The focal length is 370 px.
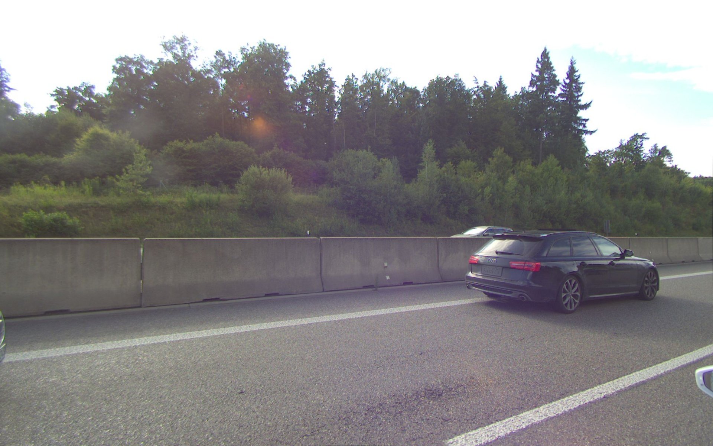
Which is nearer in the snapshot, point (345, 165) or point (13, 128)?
point (345, 165)

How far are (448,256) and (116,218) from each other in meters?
23.0

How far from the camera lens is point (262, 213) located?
3051 cm

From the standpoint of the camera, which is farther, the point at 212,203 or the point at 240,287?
the point at 212,203

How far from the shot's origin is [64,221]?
22.1 meters

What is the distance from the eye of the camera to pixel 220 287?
7121 millimetres

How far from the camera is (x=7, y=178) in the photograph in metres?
28.9

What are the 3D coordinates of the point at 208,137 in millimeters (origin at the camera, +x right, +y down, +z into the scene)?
(-15229, -8530, 36951)

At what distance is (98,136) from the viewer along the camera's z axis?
3430cm

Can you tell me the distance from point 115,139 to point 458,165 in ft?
142

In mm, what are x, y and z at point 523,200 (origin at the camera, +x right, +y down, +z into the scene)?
(19662, -2873, 43674)

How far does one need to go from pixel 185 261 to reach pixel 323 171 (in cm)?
3813

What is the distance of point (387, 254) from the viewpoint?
928 centimetres

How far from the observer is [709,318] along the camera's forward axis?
6.15 m

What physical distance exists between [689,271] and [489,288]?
11250mm

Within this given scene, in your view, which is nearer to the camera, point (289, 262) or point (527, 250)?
point (527, 250)

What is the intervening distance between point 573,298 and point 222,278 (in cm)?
672

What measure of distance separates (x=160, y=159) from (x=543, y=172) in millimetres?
51856

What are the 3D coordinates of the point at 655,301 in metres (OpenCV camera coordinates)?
(6.18, 1.52, 7.63)

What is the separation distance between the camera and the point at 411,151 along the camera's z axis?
73.2 m

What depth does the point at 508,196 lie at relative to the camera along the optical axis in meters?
44.7

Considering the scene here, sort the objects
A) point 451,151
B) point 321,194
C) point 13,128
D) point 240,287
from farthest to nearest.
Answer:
point 451,151
point 13,128
point 321,194
point 240,287

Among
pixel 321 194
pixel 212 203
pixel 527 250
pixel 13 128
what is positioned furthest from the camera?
pixel 13 128
